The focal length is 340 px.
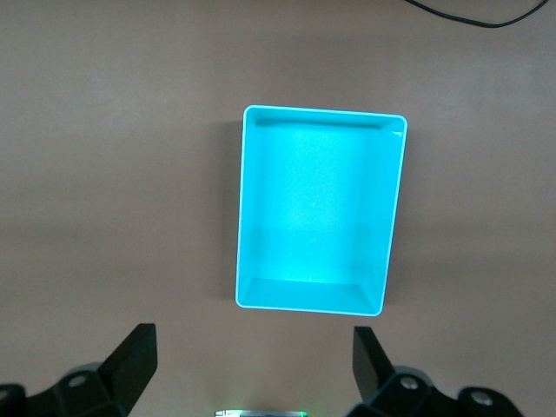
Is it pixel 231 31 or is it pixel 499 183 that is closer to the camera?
pixel 231 31

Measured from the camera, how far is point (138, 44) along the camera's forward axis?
22.56 inches

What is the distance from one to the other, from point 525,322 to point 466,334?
0.116 m

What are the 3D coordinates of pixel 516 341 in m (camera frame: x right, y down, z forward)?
(0.472, 0.264, 0.665)

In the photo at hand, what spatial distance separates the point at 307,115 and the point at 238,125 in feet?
0.442

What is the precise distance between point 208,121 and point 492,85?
49.6 centimetres

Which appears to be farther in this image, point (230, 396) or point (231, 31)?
point (230, 396)

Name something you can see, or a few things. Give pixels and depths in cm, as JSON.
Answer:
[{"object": "bin", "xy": [316, 208], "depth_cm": 62.1}]

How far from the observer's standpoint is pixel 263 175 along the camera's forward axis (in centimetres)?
61.1

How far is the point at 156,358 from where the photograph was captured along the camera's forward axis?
6.12 inches

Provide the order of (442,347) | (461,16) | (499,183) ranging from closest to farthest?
(461,16) < (499,183) < (442,347)

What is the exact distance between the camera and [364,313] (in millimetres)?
551

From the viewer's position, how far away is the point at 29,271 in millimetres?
656

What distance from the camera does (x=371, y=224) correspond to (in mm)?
611

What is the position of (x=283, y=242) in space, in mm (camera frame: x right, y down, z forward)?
(7, 62, 634)

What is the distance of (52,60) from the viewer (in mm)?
581

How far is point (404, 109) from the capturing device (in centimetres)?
58.5

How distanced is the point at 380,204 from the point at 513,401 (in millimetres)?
524
